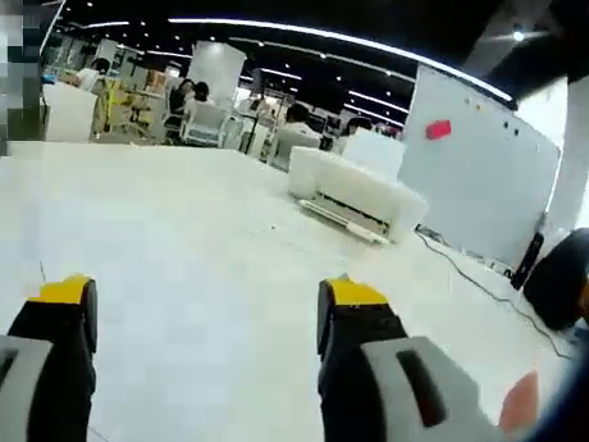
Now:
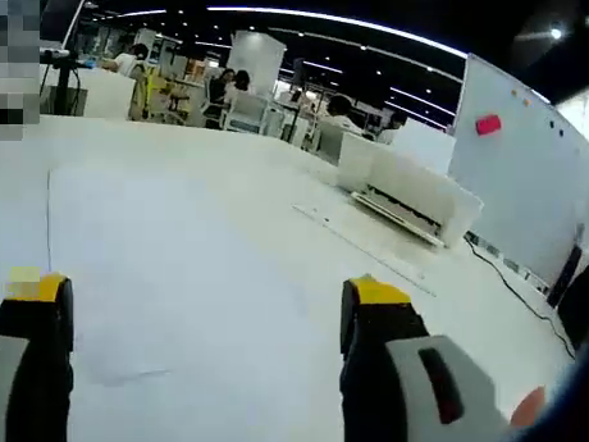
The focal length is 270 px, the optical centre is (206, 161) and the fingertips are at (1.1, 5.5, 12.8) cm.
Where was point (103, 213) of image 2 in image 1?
[84, 233]
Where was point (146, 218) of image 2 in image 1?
[120, 236]
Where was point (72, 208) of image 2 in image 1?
[59, 230]
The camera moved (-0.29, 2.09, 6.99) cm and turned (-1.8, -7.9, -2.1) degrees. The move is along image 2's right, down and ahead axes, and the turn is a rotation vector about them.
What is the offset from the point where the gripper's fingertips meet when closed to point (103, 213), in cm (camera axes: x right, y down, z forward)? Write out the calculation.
Match in image 1: (84, 233)
Lens distortion: too large to triangulate
Depth by eye ≈ 26.8 cm
Right of the camera ≈ -11.0 cm
Down from the camera ≈ 5.4 cm
Offset = (right, down, depth) − fingertips = (-11.0, 5.4, 26.8) − (1.1, 5.5, 12.8) = (-12.1, -0.1, 14.0) cm
Would the fingertips close on that exact spot? no
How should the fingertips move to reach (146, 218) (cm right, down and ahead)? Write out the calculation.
Match in image 1: (120, 236)
Lens distortion: too large to triangulate
Depth by eye ≈ 28.7 cm
Right of the camera ≈ -6.6 cm
Down from the camera ≈ 6.2 cm
Offset = (right, down, depth) − fingertips = (-6.6, 6.2, 28.7) − (1.1, 5.5, 12.8) = (-7.7, 0.7, 15.9) cm
Would the fingertips close on that exact spot? no
